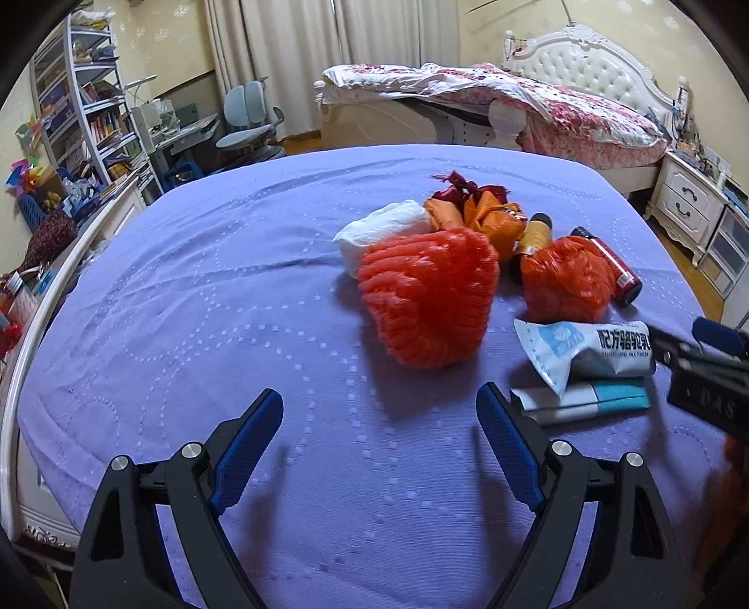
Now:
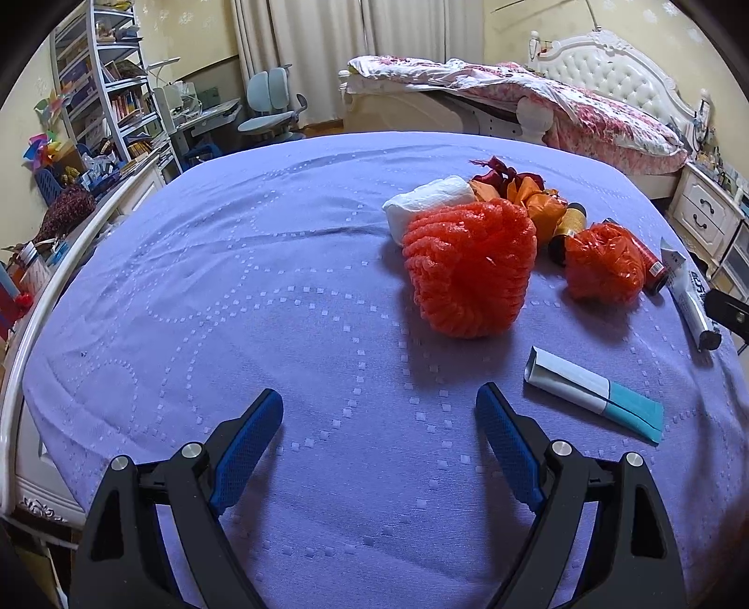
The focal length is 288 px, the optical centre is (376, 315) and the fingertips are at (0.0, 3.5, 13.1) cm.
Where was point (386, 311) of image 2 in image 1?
[337, 348]
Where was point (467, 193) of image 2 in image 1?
[422, 219]
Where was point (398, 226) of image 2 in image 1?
[350, 260]
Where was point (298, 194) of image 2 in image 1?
[259, 224]
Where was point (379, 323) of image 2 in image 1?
[329, 360]
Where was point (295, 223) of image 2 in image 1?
[254, 256]
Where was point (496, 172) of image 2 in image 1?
[456, 187]
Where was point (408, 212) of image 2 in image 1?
[358, 247]
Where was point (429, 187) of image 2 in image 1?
[380, 216]
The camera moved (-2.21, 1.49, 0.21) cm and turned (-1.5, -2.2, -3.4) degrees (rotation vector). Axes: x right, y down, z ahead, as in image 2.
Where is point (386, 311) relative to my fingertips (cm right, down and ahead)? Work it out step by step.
Match in image 1: (337, 348)
Lens distortion: small
With the camera's turn undone = (337, 348) rotated by (1.5, 2.2, 3.4) degrees = (347, 338)
Parallax in x = 347 − 386 = -39 px
Pixels from centre = 347 − 376 = -29 px
Depth = (focal length × move right − pixels from centre × move ahead) ÷ parallax = (288 × (-2.21) − (-29) × 0.21) ÷ (-39) = (-636.48 − (-6.09)) ÷ (-39) = -630.39 ÷ (-39) = 16.2 cm
Right of the camera = (x − centre x) × depth ÷ focal length = (386 − 376) × 16.2 ÷ 288 = 0.6 cm
Down from the camera = (y − centre y) × depth ÷ focal length = (311 − 315) × 16.2 ÷ 288 = -0.2 cm
From the fingertips = (right, down, depth) − fingertips = (0.6, -0.2, 16.2) − (0.0, 3.5, 13.1) = (0.6, -3.7, 3.1) cm
Between the fingers? no
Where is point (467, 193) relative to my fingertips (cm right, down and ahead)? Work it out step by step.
Match in image 1: (422, 219)
Lens distortion: too large to triangulate
Estimated depth ≈ 16.8 cm
Right of the camera ≈ 5.9 cm
Down from the camera ≈ -7.9 cm
From the fingertips = (right, down, depth) − fingertips = (5.9, -7.9, 16.8) − (0.0, 3.5, 13.1) = (5.9, -11.4, 3.7) cm
Between the fingers? no
